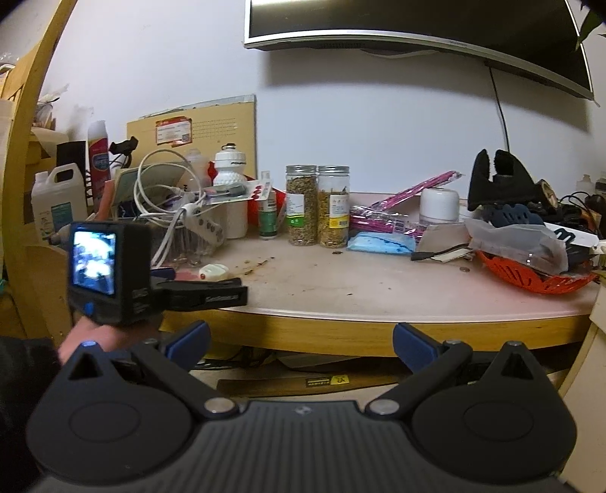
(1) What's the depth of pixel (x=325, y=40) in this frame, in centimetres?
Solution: 45.4 centimetres
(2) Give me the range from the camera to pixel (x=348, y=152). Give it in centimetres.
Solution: 59.9 centimetres
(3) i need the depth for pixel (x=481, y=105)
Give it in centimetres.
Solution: 49.7 centimetres
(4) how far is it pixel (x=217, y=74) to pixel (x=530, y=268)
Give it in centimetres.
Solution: 75.0 centimetres
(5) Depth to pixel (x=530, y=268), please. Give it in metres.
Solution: 0.253 metres
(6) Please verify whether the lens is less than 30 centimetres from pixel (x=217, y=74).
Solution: no
